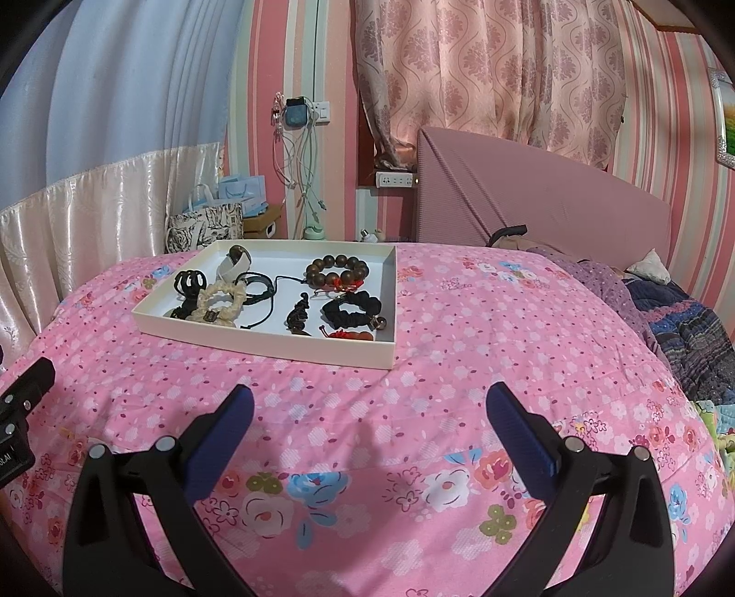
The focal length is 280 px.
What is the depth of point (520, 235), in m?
1.032
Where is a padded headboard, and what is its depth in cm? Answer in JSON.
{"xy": [481, 185], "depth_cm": 97.6}
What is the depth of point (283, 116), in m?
0.888
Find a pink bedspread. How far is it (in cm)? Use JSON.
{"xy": [363, 481], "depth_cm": 16.6}
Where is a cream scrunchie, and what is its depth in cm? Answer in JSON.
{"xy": [225, 316], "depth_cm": 29.5}
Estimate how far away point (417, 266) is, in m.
0.449
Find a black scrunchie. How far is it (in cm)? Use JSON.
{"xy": [361, 299], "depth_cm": 34.4}
